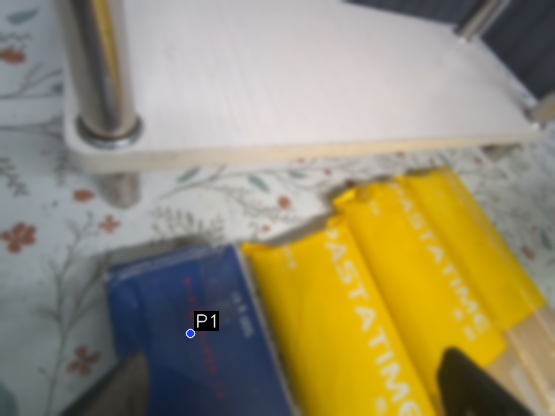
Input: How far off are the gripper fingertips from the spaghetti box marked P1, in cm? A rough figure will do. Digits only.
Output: 7
